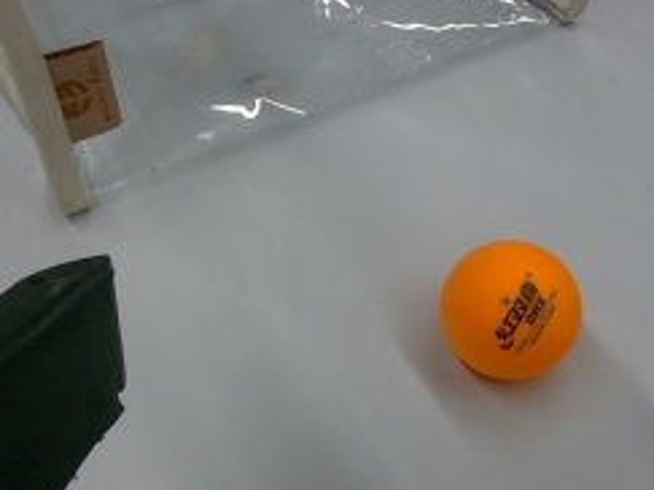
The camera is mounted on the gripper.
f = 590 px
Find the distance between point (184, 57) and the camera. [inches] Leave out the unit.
10.3
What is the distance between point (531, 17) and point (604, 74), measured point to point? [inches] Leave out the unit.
1.9
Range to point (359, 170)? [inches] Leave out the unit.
8.8
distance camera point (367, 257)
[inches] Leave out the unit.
7.9
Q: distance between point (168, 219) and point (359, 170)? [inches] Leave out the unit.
2.9
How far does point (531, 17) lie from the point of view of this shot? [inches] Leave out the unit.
11.1
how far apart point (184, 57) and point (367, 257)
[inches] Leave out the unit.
5.2
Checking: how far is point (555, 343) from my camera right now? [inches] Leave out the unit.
6.0
